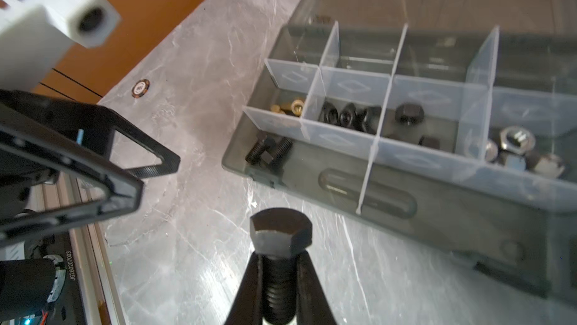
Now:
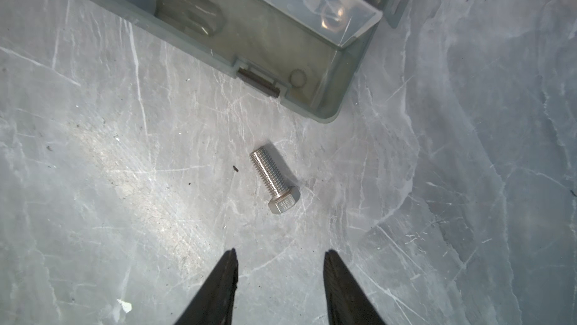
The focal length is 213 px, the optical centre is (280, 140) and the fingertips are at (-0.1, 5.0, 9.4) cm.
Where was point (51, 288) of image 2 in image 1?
out of view
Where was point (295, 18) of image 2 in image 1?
[487, 192]
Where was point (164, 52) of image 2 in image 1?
[371, 235]
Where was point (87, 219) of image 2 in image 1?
out of view
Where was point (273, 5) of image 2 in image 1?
[461, 184]
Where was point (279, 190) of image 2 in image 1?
out of view
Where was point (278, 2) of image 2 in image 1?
[468, 184]
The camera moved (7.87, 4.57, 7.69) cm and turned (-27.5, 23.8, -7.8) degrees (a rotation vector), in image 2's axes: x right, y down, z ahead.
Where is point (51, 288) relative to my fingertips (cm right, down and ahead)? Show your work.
Match in image 1: out of view, so can't triangulate
Depth by eye ≈ 16.6 cm
Right of the camera ≈ -17.9 cm
Down from the camera ≈ 10.9 cm
From the fingertips = (right, down, depth) - fingertips = (-17.9, 10.9, 16.6) - (-0.1, 5.0, 9.4) = (-17.8, 5.9, 7.2) cm
Would closing now pinch that exact spot? no
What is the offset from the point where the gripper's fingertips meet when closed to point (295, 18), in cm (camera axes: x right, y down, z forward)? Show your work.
Match in image 1: (487, 192)
Lens distortion: small, but non-square pixels can throw off triangulation
Depth by eye ≈ 17.0 cm
Right of the camera ≈ 1.2 cm
Down from the camera ≈ -9.1 cm
From the fingertips = (right, down, depth) - fingertips = (1.2, -9.1, 17.0) - (-0.1, 5.0, 9.4) = (1.3, -14.1, 7.6) cm
Would closing now pinch that exact spot? no
